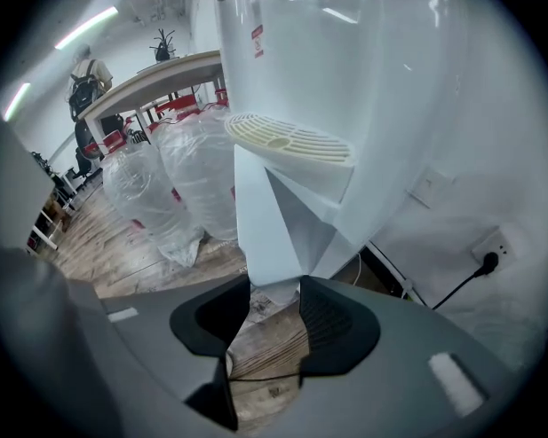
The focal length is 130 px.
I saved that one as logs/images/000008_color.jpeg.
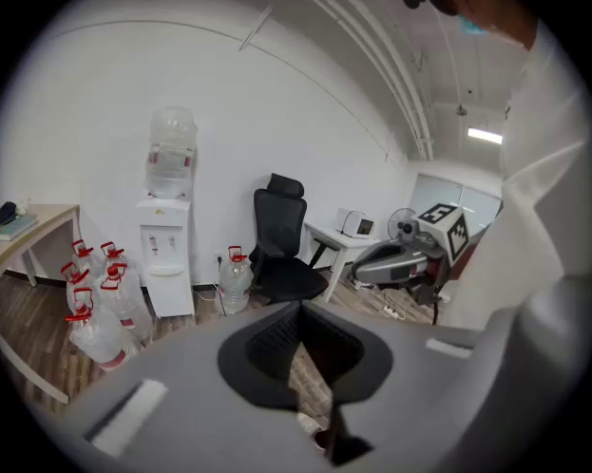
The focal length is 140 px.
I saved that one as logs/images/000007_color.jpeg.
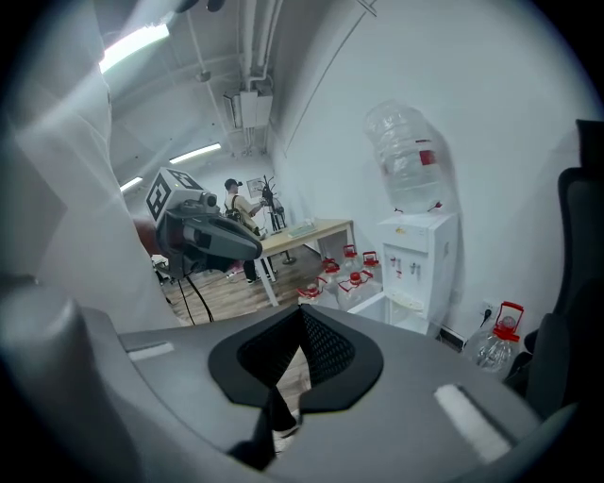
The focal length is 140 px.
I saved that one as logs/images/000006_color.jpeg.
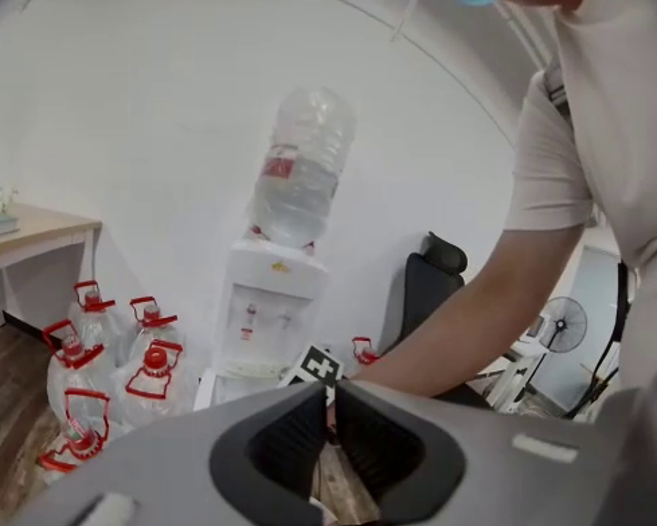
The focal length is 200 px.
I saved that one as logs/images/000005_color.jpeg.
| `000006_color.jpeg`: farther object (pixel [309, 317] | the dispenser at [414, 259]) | dispenser at [414, 259] |
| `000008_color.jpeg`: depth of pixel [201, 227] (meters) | 0.54 |
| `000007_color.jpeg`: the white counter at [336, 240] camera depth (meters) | 1.22 |
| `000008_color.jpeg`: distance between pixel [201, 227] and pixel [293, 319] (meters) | 0.50 |
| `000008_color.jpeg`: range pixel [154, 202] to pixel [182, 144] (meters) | 0.23 |
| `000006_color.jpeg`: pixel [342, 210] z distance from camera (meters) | 1.48 |
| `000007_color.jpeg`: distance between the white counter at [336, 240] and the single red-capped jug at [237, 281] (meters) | 0.87 |
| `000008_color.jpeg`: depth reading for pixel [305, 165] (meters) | 0.09 |
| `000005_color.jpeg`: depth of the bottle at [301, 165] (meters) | 0.56 |
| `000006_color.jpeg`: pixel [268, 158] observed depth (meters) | 4.26 |
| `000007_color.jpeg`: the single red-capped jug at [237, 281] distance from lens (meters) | 0.99 |
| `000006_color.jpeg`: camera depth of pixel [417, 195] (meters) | 0.48 |
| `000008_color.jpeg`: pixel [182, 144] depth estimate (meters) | 0.26 |
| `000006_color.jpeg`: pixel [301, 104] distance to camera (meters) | 1.46 |
